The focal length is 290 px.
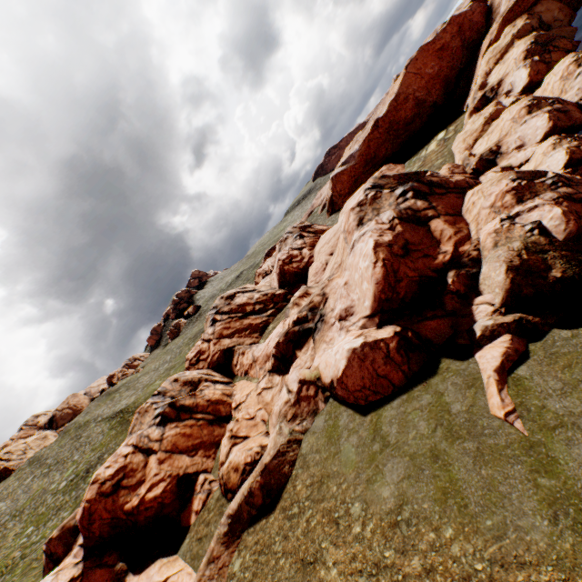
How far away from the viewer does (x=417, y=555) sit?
9.63m

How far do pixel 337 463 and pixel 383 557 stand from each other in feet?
14.5

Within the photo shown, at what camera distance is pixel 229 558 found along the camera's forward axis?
50.1 feet

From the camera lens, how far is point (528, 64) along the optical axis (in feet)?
88.3

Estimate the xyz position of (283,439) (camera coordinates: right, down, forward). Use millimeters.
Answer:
(-477, 9173, 17953)

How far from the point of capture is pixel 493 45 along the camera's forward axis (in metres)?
34.1

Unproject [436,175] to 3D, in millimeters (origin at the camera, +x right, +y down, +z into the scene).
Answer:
(10942, -8678, 21953)

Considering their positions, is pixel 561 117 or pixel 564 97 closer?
pixel 561 117

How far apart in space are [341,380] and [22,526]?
5357 centimetres

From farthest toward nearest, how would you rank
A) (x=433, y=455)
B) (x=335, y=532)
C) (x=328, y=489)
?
(x=328, y=489), (x=335, y=532), (x=433, y=455)

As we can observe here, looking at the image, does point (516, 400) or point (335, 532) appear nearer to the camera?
point (516, 400)

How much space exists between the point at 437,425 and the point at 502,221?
1047 cm

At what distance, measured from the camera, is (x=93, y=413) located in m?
63.5

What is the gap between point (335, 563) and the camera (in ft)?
37.3

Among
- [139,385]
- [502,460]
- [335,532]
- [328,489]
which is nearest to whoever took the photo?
[502,460]

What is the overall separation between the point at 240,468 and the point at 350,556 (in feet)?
31.7

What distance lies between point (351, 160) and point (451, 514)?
5237 cm

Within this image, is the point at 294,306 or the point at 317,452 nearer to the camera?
the point at 317,452

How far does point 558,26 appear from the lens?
30.4 metres

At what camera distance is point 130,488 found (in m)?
21.6

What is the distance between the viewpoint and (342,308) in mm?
21469

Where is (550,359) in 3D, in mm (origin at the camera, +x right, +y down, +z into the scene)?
(9591, 2536, 10750)

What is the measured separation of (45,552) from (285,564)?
28501mm
